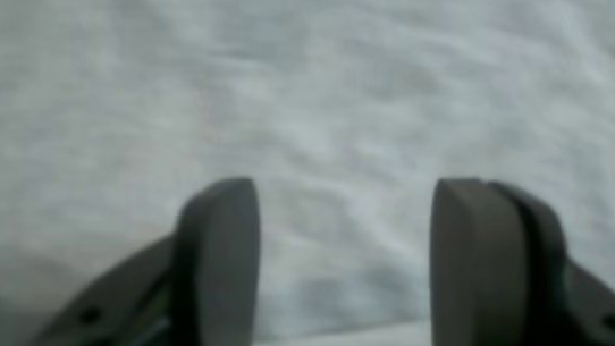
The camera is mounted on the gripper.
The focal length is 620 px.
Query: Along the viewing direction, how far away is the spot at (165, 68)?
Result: 21.0 centimeters
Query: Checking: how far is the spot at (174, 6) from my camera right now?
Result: 22.0 centimeters
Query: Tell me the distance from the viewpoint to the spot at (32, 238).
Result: 18.6 centimeters
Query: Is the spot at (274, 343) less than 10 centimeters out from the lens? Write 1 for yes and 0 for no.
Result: 0
